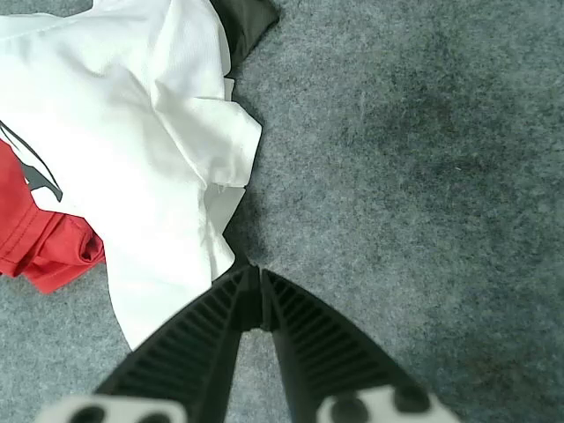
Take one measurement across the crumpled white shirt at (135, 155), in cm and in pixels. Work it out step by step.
Actual size ≈ 14.8 cm
Edge pixels: (32, 195), (246, 113)
Apparent size = √((246 − 32)² + (195 − 113)²) = 229 px
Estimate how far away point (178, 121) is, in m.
0.23
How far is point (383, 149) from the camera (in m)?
0.26
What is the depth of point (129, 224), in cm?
21.8
